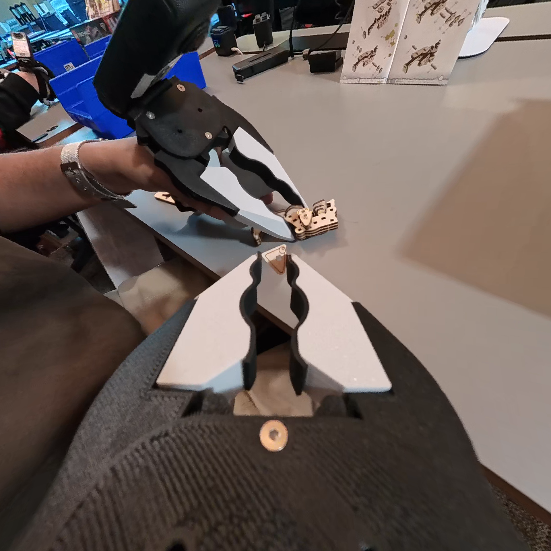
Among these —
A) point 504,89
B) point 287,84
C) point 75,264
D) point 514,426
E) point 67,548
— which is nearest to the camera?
point 67,548

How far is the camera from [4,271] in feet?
0.618

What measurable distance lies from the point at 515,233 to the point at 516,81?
0.278 meters

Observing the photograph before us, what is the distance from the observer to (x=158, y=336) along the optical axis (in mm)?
78

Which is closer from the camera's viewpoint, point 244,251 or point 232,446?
point 232,446

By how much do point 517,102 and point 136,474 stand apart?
47.0cm

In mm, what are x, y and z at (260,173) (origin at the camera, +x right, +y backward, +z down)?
(-15, -230, -101)

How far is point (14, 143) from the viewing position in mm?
761

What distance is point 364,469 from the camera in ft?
0.148

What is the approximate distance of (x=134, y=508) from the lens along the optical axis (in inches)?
1.59

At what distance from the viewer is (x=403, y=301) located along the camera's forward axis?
17.8 cm

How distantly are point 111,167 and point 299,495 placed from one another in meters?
0.261

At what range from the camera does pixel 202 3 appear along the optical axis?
0.116m

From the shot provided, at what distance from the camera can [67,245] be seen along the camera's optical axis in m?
1.575

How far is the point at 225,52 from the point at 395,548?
3.273 ft

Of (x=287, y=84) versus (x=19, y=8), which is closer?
(x=287, y=84)

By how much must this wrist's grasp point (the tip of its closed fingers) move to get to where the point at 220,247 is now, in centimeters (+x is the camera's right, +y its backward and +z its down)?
(-6.1, -10.3, -1.6)

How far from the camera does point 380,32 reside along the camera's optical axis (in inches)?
14.29

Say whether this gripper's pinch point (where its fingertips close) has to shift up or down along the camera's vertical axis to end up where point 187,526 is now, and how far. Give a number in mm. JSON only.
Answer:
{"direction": "down", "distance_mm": 56}

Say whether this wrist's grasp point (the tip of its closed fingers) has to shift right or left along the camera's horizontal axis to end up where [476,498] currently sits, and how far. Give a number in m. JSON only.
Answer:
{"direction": "right", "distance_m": 0.039}

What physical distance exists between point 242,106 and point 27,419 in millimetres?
542

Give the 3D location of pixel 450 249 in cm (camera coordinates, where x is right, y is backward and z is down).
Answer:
(14.7, -19.3, -2.1)

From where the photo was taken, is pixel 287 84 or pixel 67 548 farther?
pixel 287 84

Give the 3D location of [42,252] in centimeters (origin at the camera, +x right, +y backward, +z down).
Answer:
(-162.2, -160.8, -16.1)

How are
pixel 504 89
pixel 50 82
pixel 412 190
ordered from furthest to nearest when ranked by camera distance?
pixel 50 82, pixel 504 89, pixel 412 190

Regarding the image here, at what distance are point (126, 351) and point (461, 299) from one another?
0.284 metres

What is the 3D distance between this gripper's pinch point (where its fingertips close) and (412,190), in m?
0.181
